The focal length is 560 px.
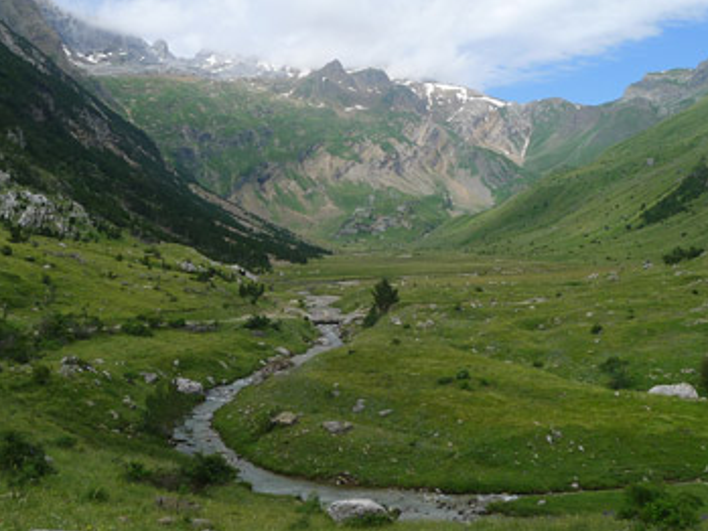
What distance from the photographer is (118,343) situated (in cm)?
7423

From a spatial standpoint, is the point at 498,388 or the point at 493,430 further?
the point at 498,388

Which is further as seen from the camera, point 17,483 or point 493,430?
point 493,430

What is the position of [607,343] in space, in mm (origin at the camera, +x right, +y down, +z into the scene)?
(32565, 9720, 72985)

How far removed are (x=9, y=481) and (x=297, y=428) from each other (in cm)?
2806

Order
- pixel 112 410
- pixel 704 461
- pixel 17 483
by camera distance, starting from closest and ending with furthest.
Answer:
pixel 17 483 → pixel 704 461 → pixel 112 410

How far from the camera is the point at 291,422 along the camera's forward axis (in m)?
57.3

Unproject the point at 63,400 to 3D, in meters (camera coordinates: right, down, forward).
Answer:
(-25.32, 11.54, 51.45)

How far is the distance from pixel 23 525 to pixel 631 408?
48900 millimetres

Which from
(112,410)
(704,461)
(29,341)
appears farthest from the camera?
(29,341)

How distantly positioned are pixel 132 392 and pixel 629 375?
176 feet

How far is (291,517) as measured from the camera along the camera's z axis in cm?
3765

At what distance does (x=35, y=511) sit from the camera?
24663mm

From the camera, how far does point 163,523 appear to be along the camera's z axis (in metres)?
30.5

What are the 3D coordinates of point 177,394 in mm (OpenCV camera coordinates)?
(-19967, 14314, 66478)

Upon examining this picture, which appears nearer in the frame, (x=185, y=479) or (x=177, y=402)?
(x=185, y=479)

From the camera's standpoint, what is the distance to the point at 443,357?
72.5m

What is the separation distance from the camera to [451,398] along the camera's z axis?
5833 centimetres

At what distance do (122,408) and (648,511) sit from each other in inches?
1771

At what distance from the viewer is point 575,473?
148 feet

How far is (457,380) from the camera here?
205 feet

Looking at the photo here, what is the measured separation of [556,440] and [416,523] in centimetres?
1746

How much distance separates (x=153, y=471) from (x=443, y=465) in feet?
74.0
